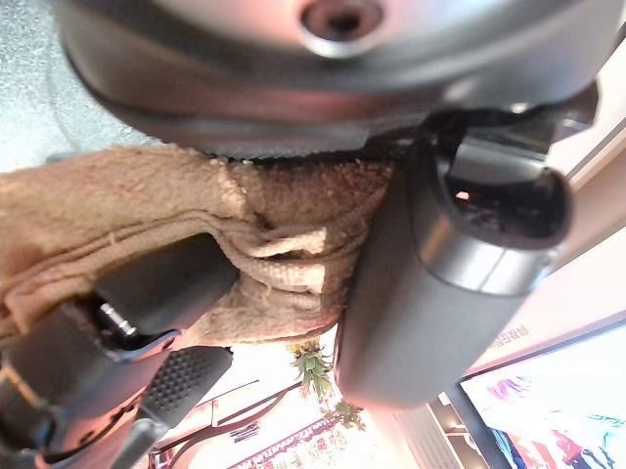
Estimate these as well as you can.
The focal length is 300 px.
- In this picture, how far from the camera is the spot at pixel (558, 213)?
[A] 55 mm [B] 25 mm
- A
- Tell me if the spot at pixel (7, 405) is beyond 40 mm from the camera.
[A] Yes [B] No
- A
- Distance from the spot at pixel (263, 152) to the spot at pixel (162, 201)?
[A] 133 mm [B] 82 mm [C] 32 mm [D] 51 mm
- C
- depth from camera for the spot at pixel (436, 315)
[A] 9 mm [B] 34 mm [C] 18 mm [D] 63 mm
- D
